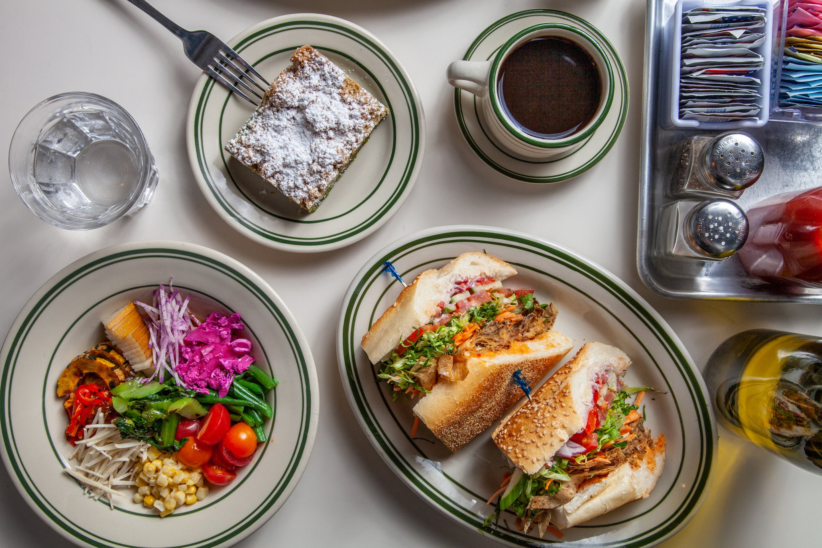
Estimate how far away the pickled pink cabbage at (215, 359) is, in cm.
64.5
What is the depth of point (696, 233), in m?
0.608
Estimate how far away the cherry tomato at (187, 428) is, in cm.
64.1
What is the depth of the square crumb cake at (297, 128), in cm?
63.2
